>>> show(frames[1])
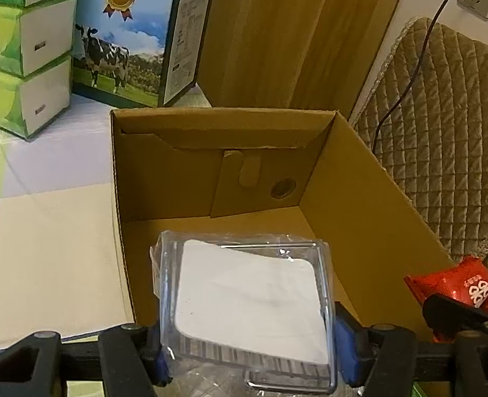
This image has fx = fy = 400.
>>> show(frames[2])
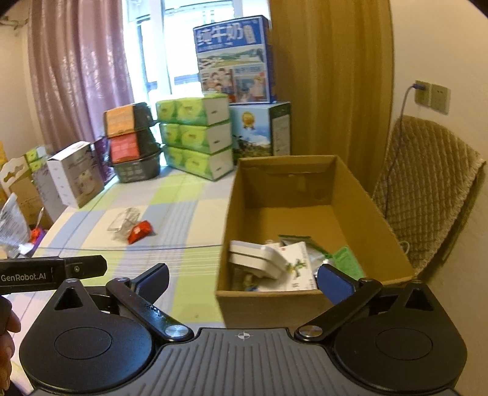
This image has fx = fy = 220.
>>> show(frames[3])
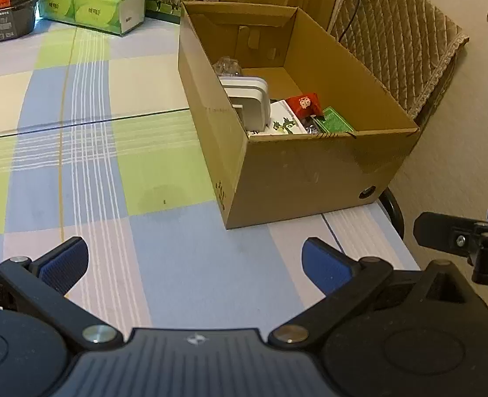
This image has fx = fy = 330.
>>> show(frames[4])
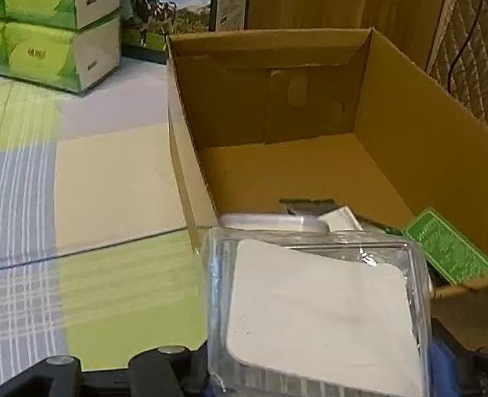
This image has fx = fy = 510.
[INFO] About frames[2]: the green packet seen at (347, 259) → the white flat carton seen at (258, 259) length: 14.4 centimetres.
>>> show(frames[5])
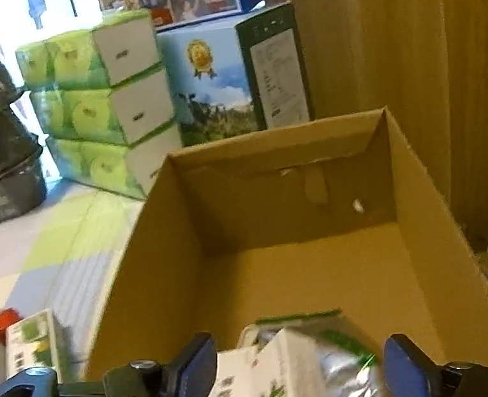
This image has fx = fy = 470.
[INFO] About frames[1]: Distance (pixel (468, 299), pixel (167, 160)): 26.0 centimetres.
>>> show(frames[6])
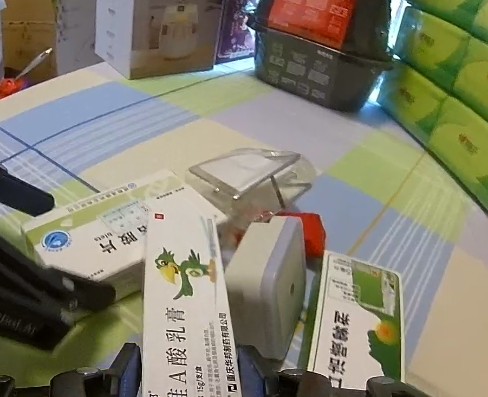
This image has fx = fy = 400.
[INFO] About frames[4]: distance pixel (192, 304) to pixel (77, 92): 35.3 centimetres.
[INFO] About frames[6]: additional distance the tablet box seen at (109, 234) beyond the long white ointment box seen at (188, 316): 9.6 centimetres.
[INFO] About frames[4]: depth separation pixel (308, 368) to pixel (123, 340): 23.8 centimetres.
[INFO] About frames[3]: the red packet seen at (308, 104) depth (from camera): 41.3 centimetres.
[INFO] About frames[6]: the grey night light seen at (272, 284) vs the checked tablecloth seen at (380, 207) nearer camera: The grey night light.
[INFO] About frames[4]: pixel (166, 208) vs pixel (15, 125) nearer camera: Pixel (166, 208).
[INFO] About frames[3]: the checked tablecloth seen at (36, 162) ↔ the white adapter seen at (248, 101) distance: 27.8 centimetres.
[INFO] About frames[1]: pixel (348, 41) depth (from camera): 79.1 centimetres.
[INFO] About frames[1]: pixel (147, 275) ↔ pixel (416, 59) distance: 63.0 centimetres.
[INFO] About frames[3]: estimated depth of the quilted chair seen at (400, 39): 71.7 centimetres.
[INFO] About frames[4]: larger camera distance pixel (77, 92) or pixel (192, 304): Pixel (77, 92).
